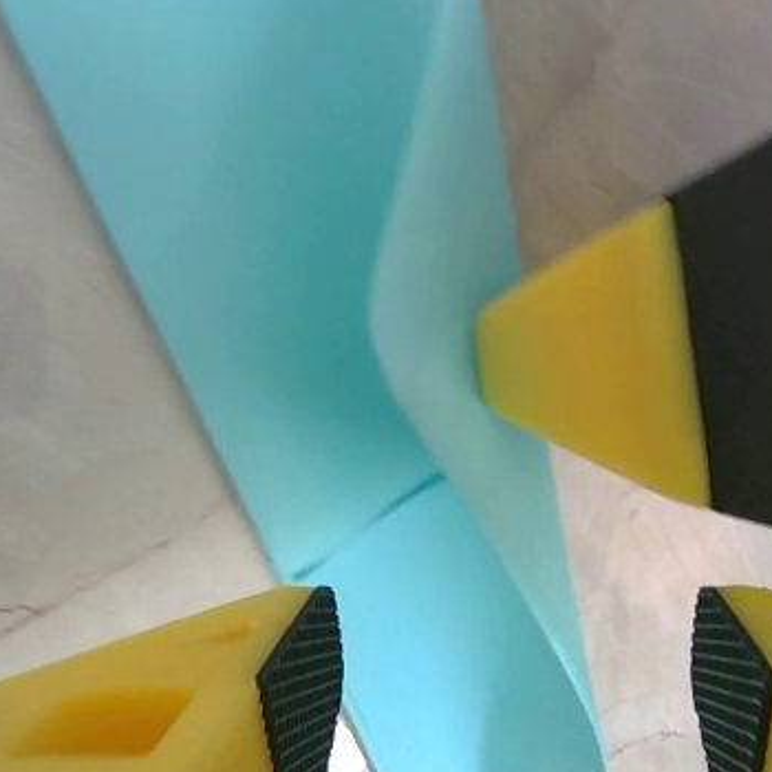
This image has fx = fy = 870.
My fingers vs the paper located at column 237, row 146: how far apart, left to right in centimetres?
My estimate is 4.2 centimetres left.
In the camera on the hand, the paper located at column 237, row 146 is how much up or down from the gripper center line in centimetres?
That's 3.6 centimetres up, gripper frame.
